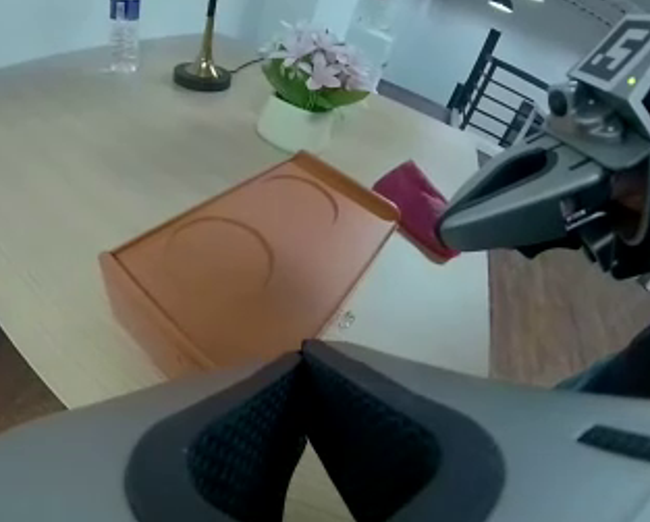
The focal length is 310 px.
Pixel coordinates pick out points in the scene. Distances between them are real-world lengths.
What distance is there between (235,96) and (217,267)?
51.1 centimetres

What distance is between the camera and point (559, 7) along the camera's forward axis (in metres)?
3.089

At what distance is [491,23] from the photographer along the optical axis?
11.776ft

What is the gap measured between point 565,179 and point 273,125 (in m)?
0.422

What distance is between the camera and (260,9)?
1.084 meters

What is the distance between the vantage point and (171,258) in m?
0.207

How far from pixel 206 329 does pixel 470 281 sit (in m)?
0.347

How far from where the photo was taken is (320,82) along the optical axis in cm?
38.5

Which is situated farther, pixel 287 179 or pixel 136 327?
pixel 287 179

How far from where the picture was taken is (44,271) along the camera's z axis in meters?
0.225

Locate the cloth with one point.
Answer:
(414, 206)

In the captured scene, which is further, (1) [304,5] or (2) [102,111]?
(1) [304,5]

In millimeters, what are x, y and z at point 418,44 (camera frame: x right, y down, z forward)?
(1546, -3294, 4059)

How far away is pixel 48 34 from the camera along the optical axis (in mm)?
432

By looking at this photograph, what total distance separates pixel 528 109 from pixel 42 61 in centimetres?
451.5

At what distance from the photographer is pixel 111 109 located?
0.413 meters

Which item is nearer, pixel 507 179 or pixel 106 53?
pixel 507 179

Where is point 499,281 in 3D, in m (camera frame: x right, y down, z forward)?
(1.079, 0.159, 1.862)
